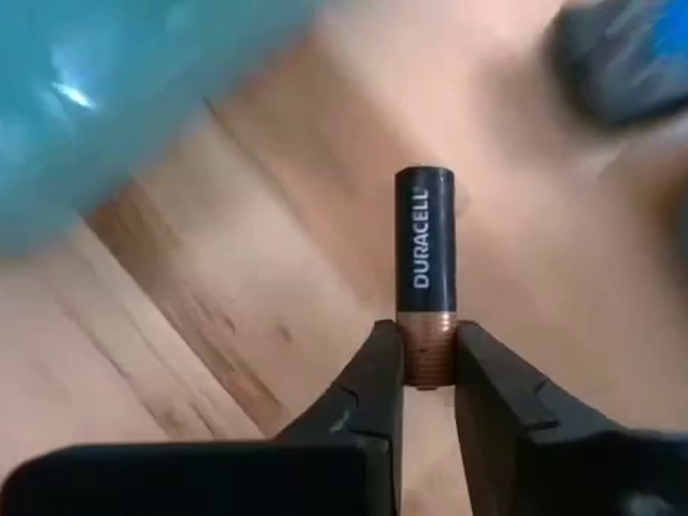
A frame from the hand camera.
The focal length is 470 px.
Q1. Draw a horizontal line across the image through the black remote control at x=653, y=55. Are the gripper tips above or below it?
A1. below

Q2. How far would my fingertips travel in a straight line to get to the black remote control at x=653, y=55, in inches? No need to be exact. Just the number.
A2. 4

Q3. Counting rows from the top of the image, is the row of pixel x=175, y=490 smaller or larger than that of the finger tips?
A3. larger

